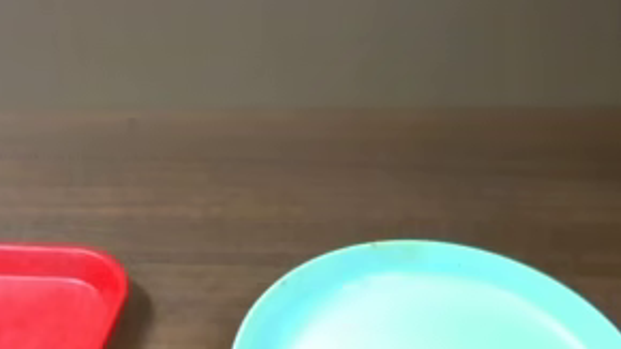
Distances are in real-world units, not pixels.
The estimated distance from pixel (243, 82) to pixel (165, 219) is 18.7 cm.
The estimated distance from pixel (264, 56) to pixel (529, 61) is 23.0 cm.
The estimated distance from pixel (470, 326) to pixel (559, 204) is 16.0 cm.
